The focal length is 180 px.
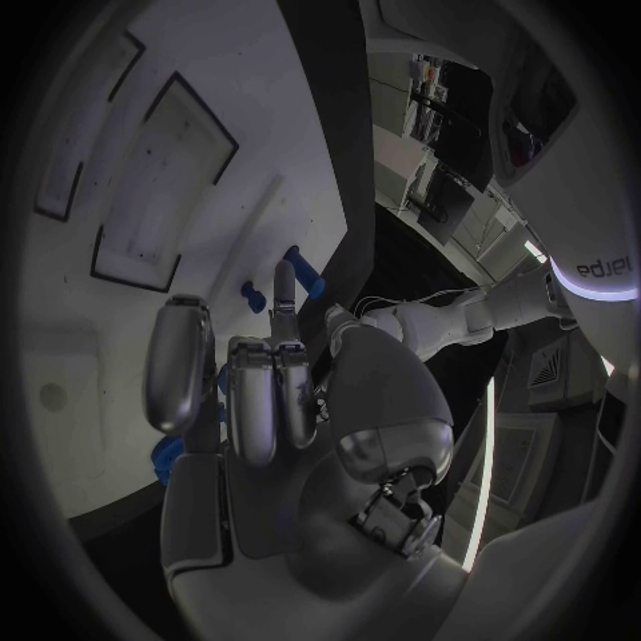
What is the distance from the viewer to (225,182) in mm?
83

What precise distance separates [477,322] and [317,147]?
482mm

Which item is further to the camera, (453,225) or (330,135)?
(453,225)

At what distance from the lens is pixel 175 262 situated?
6.8 cm

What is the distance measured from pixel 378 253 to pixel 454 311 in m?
0.98

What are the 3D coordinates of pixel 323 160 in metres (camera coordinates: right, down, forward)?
(0.006, -0.114, 0.136)

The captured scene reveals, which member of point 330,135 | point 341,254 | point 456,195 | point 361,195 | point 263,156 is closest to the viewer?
point 263,156

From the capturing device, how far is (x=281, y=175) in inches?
4.39

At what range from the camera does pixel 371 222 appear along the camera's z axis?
0.34m

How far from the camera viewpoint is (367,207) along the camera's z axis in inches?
11.13

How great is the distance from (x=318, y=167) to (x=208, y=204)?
99 millimetres

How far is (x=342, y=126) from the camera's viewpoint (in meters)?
0.13

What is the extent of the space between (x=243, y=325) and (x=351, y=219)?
7.81 inches

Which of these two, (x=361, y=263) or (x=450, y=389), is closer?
(x=361, y=263)

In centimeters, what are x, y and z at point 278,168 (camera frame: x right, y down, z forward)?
(-2.7, -8.4, 10.7)

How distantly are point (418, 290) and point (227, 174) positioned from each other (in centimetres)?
136.0

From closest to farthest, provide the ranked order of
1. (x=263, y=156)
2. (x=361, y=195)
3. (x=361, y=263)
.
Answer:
(x=263, y=156), (x=361, y=195), (x=361, y=263)

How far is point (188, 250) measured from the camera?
0.09 metres

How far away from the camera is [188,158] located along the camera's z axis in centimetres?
4.9

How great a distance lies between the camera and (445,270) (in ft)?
3.82

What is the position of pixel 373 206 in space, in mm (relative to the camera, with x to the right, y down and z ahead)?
(106, -171, 302)

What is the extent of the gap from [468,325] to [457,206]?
1315 millimetres

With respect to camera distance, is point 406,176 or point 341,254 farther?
point 406,176
